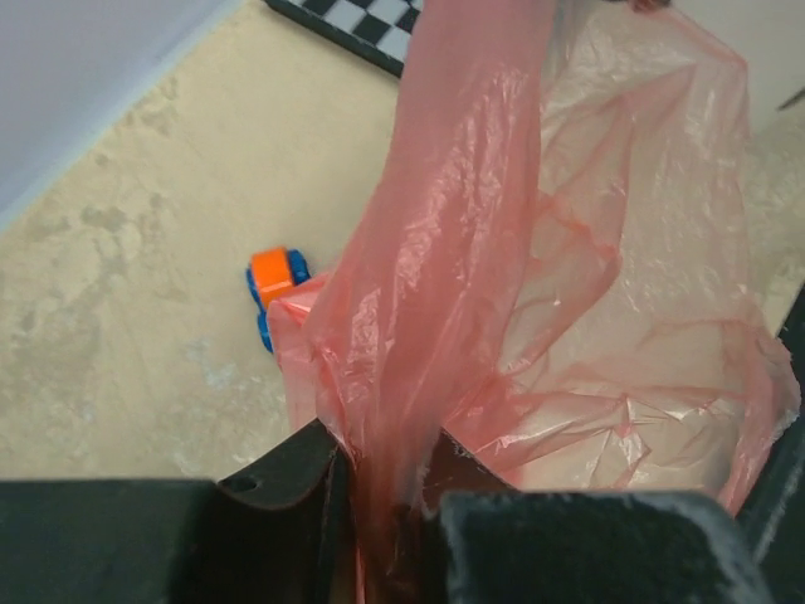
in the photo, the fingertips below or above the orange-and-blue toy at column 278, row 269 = below
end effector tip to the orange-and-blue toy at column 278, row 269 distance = 31.5 cm
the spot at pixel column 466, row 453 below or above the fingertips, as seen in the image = below
